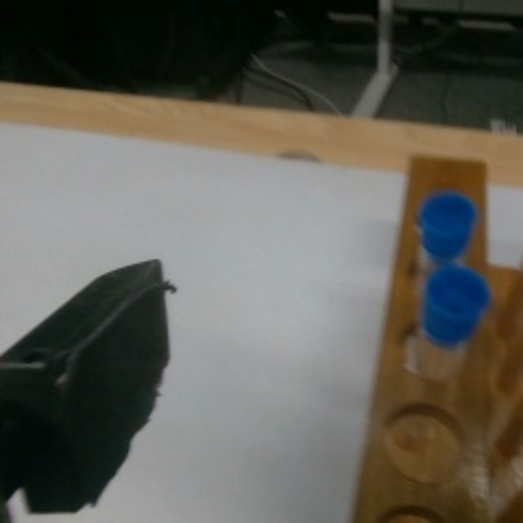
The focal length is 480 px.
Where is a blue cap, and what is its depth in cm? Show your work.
Position in the image: (458, 295)
Endpoints: (456, 266), (456, 343)
Apparent size = 343 - 266 = 77 px
Physical size ≈ 2.0 cm
Distance from the camera = focal length × physical size / apparent size = 480 × 2.0 / 77 = 12.5 cm
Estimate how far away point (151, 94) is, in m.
1.568
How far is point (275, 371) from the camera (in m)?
0.249
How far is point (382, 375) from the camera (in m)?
0.148
